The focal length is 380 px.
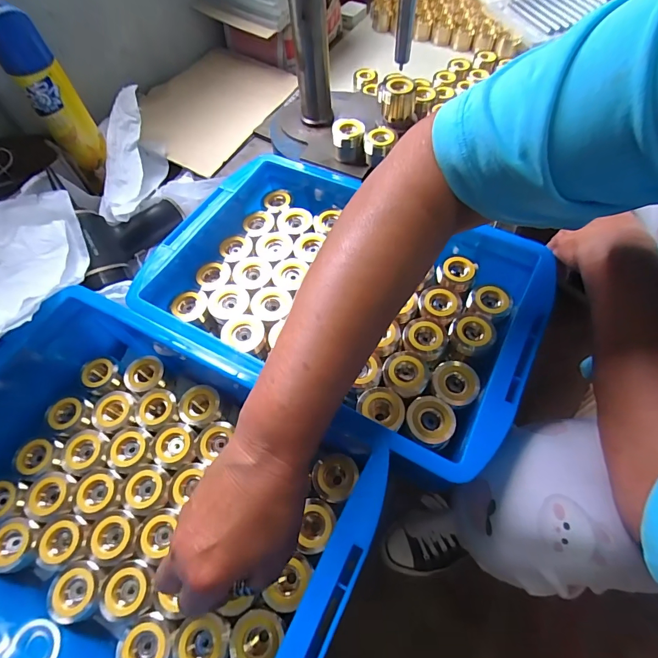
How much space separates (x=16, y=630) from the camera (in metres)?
0.297

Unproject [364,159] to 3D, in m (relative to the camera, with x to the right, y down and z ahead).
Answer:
(0.045, -0.215, 0.485)

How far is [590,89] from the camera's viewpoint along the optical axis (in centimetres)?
19.0

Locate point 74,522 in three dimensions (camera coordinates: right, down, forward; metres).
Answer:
(-0.221, 0.168, 0.339)

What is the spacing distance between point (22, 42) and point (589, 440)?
646 millimetres

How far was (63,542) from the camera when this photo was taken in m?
0.328

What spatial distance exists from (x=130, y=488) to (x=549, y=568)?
1.125 ft

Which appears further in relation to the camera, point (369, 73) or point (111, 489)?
point (369, 73)

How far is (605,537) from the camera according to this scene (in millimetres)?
261

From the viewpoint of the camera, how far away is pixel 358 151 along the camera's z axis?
0.478 m

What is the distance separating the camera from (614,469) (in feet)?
0.878

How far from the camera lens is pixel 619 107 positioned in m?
0.185

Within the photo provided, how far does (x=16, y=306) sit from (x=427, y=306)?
41.6 centimetres

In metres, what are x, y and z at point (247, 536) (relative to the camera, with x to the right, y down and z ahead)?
(-0.048, 0.122, 0.227)

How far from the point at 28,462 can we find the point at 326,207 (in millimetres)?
397

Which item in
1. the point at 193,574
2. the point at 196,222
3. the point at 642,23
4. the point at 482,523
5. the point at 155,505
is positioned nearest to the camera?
the point at 642,23

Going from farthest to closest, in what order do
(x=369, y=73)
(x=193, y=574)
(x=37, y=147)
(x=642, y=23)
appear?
(x=369, y=73)
(x=37, y=147)
(x=193, y=574)
(x=642, y=23)

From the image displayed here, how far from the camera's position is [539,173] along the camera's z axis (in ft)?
0.711

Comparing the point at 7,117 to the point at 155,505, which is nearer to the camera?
the point at 155,505

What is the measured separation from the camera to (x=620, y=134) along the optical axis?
0.191m

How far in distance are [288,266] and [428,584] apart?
0.587m

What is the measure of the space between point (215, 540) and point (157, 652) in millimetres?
143
